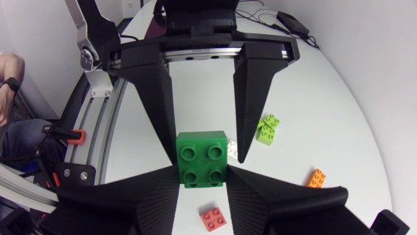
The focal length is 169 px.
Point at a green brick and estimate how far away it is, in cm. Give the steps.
Position in the image: (201, 159)
Edges: (177, 160), (226, 158)
Apparent size = √((226 - 177)² + (160 - 158)²) = 49 px
Actual size ≈ 3.3 cm
Distance = focal length × actual size / apparent size = 169 × 3.3 / 49 = 11.4 cm
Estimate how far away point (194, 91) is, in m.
0.398
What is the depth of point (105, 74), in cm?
28.9
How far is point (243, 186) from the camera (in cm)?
7.1
